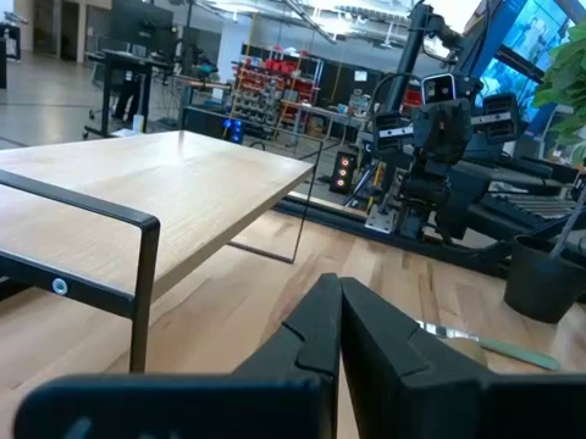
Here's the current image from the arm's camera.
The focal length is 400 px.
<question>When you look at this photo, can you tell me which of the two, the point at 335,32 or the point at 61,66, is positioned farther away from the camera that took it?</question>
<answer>The point at 61,66</answer>
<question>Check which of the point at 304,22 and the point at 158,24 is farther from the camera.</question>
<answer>The point at 304,22</answer>
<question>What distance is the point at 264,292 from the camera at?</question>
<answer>About 42 centimeters</answer>
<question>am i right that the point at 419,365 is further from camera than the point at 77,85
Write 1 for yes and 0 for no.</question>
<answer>0</answer>
